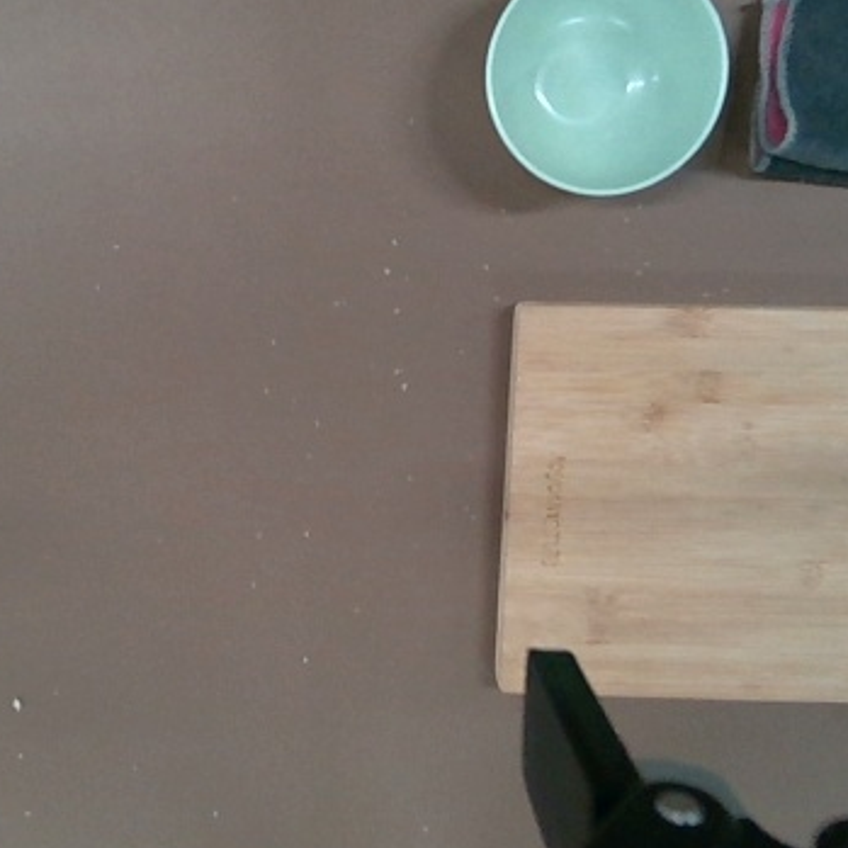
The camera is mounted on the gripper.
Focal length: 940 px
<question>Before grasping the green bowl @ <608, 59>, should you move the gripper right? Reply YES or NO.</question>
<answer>YES</answer>
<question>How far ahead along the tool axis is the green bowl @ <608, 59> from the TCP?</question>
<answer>The green bowl @ <608, 59>: 36.1 cm.</answer>
